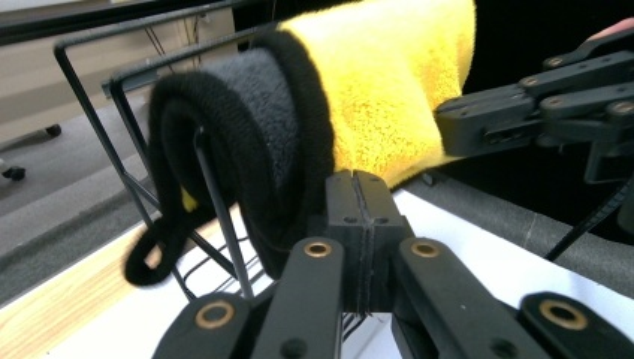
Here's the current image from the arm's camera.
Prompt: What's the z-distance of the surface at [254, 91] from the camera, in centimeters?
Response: I'd estimate 11.1cm.

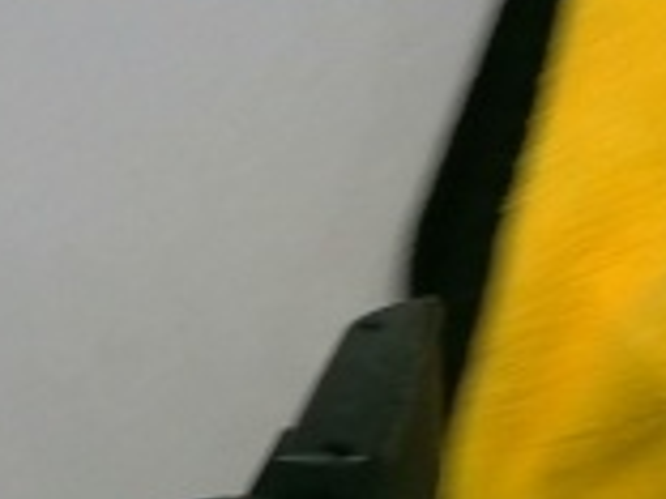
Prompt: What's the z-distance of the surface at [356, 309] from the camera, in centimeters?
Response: I'd estimate 16.6cm.

